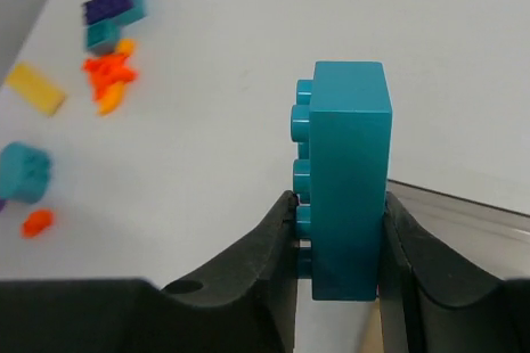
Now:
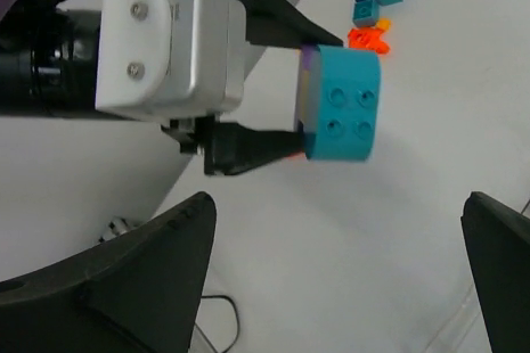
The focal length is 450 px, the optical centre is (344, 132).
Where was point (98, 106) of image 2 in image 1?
moved
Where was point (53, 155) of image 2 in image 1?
out of view
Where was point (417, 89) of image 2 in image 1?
[173, 114]
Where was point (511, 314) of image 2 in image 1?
on the gripper
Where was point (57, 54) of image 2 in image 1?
out of view
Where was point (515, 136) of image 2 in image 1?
[286, 144]
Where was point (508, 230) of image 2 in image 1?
on the gripper
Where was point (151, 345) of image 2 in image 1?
on the gripper
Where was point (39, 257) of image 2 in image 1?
out of view
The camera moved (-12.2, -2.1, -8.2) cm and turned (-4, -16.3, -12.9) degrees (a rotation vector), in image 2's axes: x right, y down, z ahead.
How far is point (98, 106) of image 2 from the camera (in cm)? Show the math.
In image 1: it moved, so can't triangulate
Depth: about 15.4 cm
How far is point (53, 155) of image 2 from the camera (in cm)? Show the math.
In image 1: out of view, so can't triangulate
Depth: about 64.5 cm
